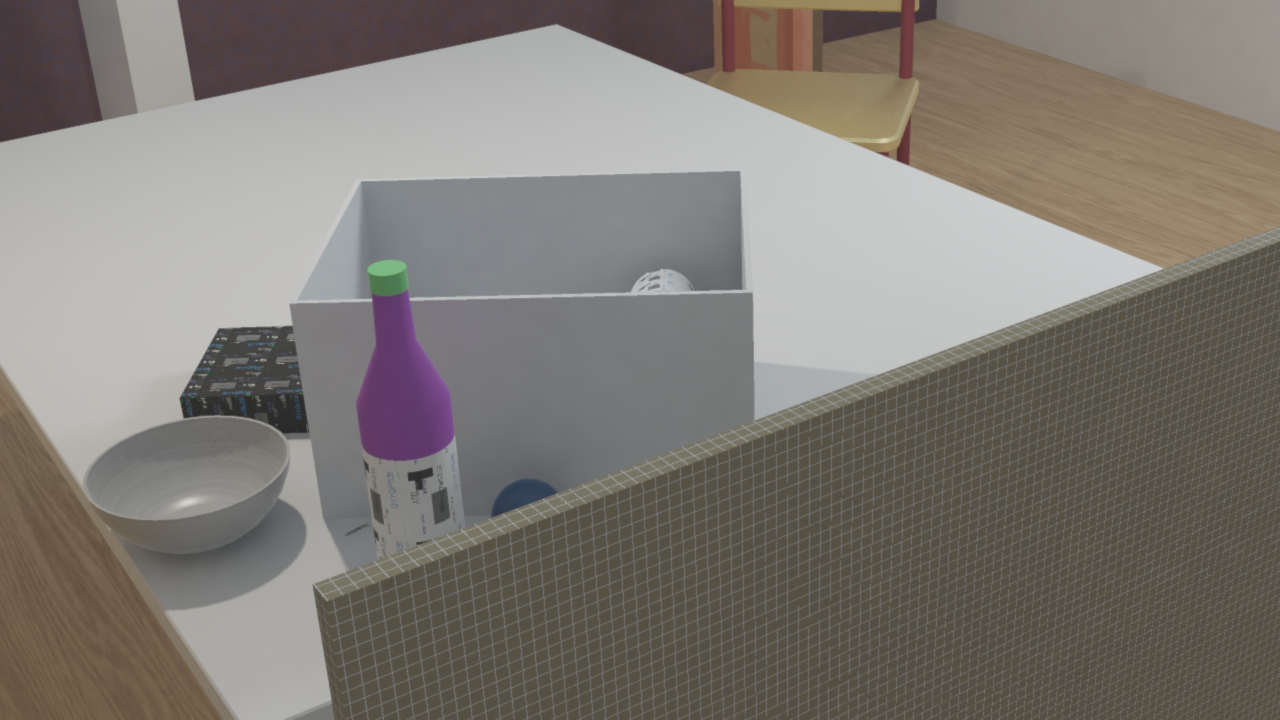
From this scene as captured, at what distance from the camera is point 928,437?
1.110 meters

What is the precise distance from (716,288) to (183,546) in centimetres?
60.7

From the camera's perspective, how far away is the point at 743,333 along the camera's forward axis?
1386 millimetres

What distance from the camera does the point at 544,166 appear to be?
90.66 inches

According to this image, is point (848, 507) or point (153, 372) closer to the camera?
point (848, 507)

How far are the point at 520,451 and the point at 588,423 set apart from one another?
0.226 ft

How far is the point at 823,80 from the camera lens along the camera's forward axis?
3388mm

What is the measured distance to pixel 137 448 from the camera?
1.511m

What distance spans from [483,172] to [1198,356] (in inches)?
49.53

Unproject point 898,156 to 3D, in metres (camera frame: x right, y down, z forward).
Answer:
(0.555, -0.437, 3.457)

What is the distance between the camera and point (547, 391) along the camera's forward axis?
142.0cm

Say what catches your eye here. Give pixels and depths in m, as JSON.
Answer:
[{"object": "bottle", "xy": [405, 426], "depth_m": 1.267}]

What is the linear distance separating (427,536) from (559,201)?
18.32 inches

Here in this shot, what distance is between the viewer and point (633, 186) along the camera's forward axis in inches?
64.66

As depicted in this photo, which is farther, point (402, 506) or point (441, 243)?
point (441, 243)

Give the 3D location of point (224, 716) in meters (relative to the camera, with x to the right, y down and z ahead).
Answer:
(-0.329, 0.282, 1.274)

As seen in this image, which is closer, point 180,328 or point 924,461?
point 924,461

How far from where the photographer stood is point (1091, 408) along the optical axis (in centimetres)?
120.1
